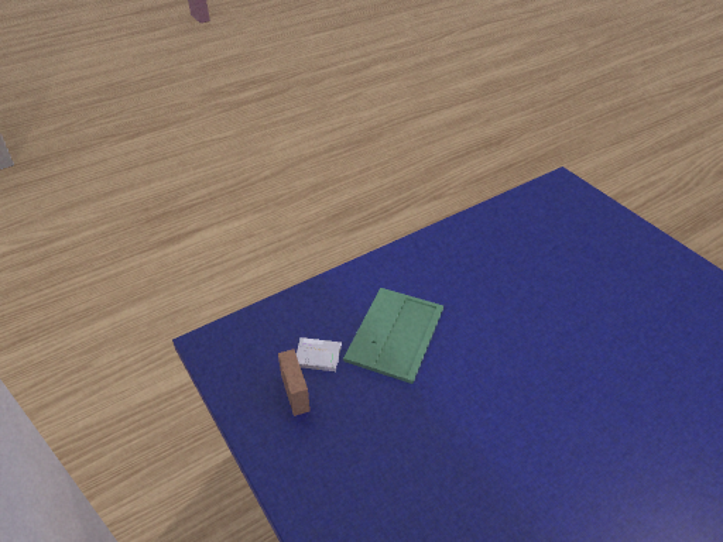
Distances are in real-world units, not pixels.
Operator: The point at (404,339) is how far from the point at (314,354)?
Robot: approximately 0.139 m
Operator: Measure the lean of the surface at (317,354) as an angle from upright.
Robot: approximately 90°
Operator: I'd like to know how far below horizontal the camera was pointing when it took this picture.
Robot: approximately 45°
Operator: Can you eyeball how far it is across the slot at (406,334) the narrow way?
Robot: approximately 0.051 m
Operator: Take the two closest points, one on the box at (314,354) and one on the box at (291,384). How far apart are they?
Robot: approximately 0.008 m
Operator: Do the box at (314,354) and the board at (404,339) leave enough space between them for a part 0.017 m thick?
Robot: no
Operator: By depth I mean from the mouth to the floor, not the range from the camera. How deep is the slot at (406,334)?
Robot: approximately 0.005 m
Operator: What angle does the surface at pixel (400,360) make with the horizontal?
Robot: approximately 0°
